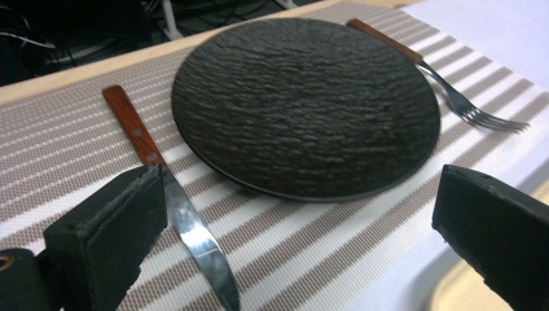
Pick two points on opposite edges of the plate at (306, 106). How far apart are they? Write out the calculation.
Actual size ≈ 20.0 cm
Edges: (172, 87), (438, 131)
Size in pixels = √((438 - 172)² + (131 - 87)²) = 270 px
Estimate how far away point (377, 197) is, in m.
0.19
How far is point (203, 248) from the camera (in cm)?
16.3
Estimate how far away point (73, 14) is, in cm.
111.0
